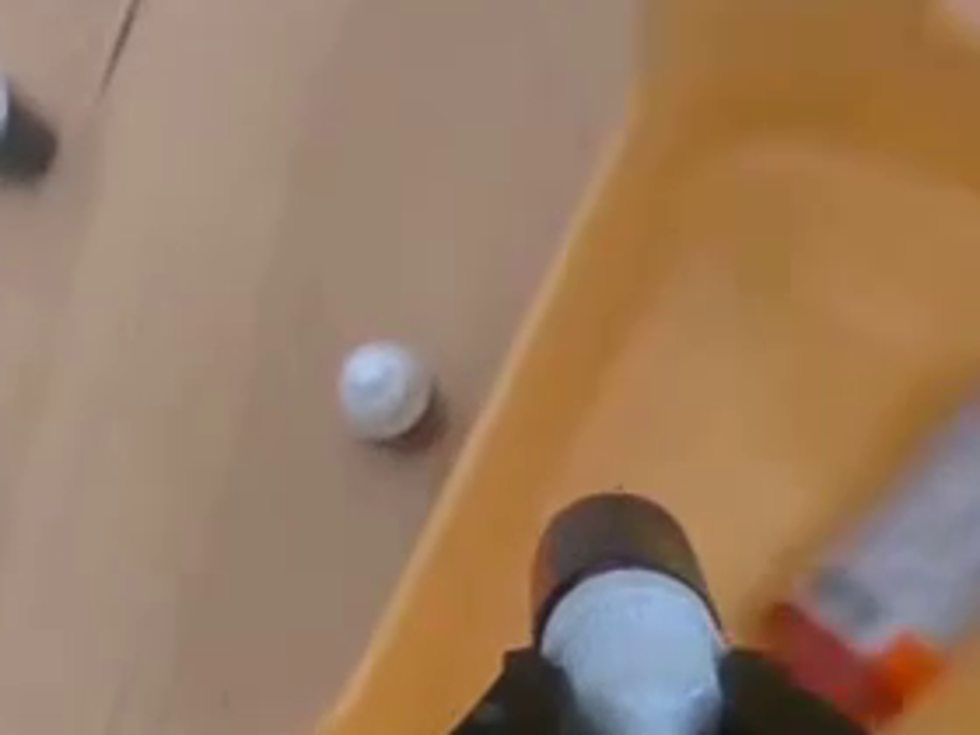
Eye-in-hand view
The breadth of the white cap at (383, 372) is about 19 mm.
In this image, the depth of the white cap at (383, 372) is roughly 222 mm.
